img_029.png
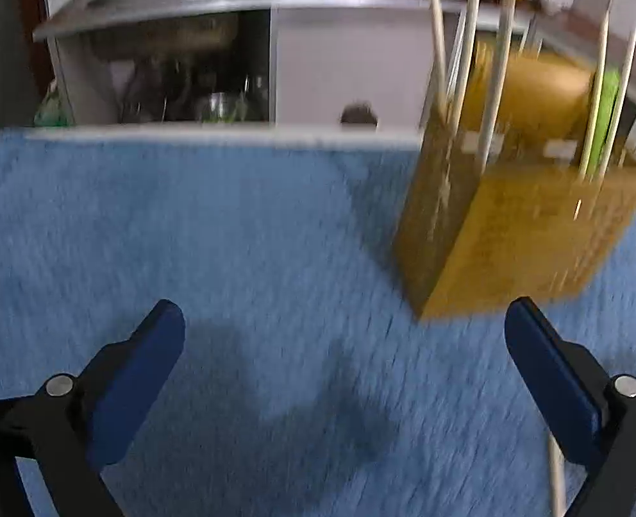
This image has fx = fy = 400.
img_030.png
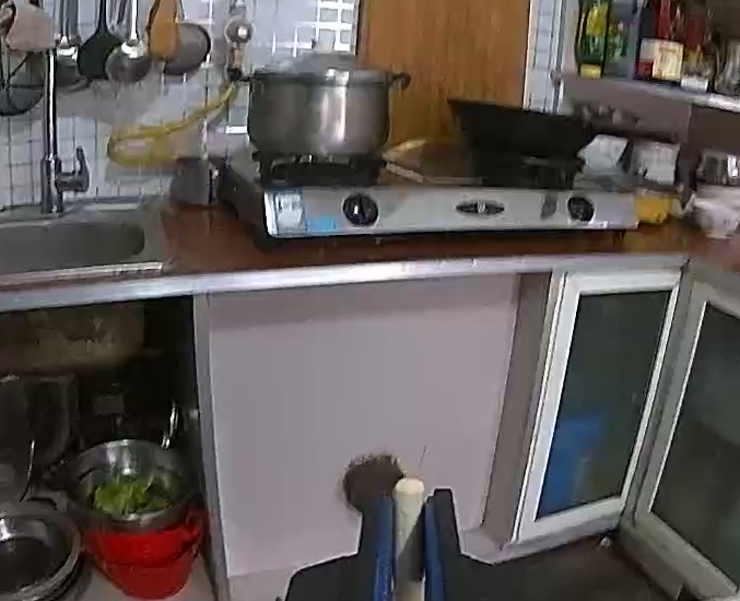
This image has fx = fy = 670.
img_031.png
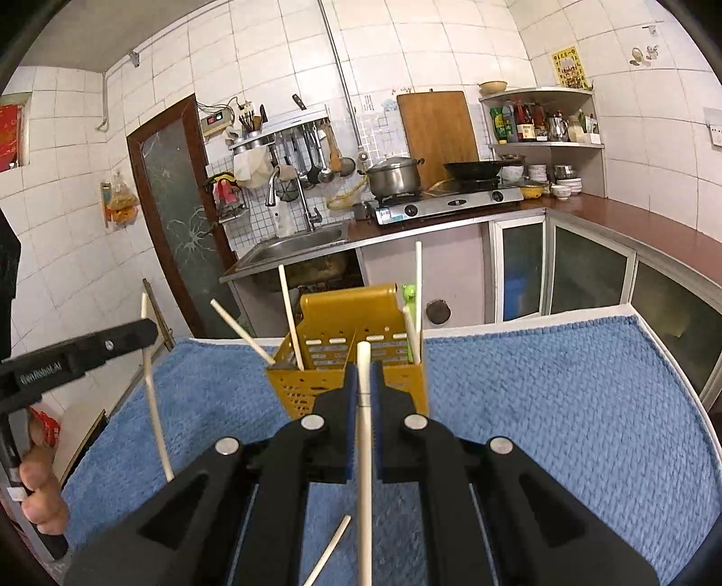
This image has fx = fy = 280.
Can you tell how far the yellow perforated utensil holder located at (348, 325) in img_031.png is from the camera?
Approximately 29.9 cm
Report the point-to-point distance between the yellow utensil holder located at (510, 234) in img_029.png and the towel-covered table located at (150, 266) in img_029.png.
Approximately 24.2 cm
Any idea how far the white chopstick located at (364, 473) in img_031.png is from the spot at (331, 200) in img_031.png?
Approximately 151.9 cm
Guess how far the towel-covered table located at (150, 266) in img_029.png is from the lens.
Approximately 27.7 cm
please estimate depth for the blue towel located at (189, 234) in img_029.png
Approximately 30.0 cm
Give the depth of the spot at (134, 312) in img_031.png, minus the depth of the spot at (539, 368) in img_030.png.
41.2 cm
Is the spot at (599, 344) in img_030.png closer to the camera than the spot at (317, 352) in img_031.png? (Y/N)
N
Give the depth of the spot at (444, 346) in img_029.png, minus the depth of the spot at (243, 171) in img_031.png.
-102.2 cm
